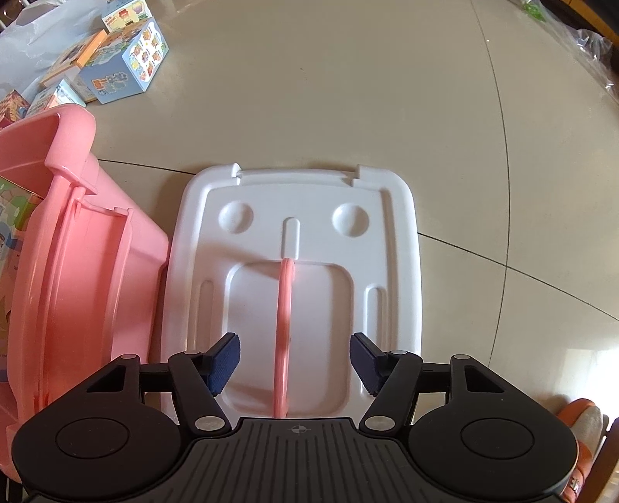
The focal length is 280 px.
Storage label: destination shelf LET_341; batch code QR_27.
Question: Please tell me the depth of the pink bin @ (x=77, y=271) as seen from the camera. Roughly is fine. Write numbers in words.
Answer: Ten centimetres

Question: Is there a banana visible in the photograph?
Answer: No, there is no banana visible.

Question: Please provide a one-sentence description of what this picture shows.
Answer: A black two-fingered gripper is positioned above a white plastic lid with a thin pink strip on it, beside a pink bin on a tiled floor with several small printed boxes nearby.

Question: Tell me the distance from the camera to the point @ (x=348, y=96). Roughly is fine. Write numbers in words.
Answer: Twenty-six centimetres

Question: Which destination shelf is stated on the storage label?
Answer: Shelf LET_341

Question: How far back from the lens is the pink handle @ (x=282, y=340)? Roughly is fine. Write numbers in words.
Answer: Twenty centimetres

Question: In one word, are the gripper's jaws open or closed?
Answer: Open

